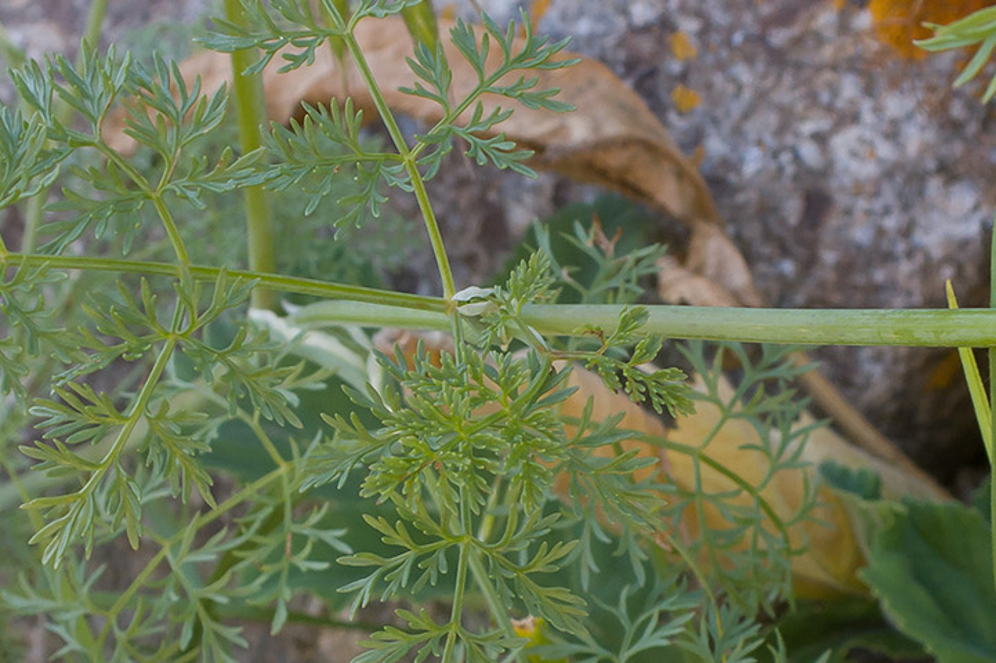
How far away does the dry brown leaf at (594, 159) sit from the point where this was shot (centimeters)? It's 31.4 cm away.
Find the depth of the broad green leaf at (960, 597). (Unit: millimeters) 289 mm.
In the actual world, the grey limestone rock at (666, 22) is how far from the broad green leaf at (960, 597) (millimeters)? Just about 149 mm.
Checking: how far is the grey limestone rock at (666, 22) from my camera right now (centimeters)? It's roughly 35.4 cm from the lens.
